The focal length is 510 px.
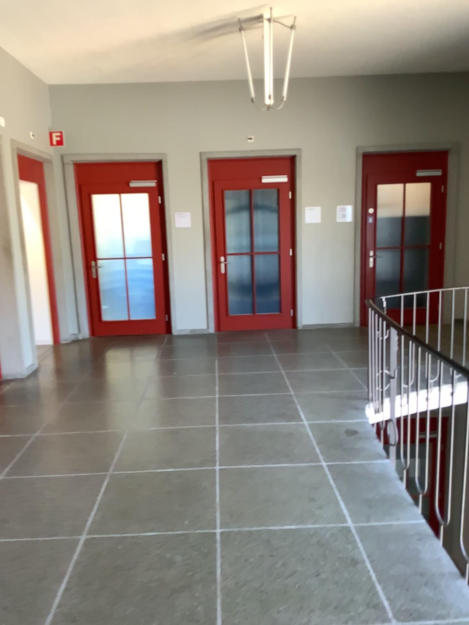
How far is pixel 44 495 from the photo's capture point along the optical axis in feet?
9.86

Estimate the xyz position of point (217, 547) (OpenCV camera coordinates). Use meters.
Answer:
(-0.08, 1.17, 2.48)

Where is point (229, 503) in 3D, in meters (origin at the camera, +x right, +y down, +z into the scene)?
(-0.02, 1.11, 2.88)

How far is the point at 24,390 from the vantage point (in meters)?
4.88

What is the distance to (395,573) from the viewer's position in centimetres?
228

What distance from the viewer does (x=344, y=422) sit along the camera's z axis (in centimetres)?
392

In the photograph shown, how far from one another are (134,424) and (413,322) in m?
2.57

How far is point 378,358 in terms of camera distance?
3484mm

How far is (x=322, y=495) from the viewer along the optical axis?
9.59 feet

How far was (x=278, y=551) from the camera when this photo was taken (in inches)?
96.0

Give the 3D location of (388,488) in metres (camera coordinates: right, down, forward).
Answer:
(0.90, 1.06, 2.97)

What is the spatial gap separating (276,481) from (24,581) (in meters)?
1.45

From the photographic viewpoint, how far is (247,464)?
11.0 ft

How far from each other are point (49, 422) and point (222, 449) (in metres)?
1.50

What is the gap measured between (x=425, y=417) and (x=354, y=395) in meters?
1.80

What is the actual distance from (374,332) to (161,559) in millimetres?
2046

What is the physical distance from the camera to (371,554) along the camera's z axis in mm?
2408
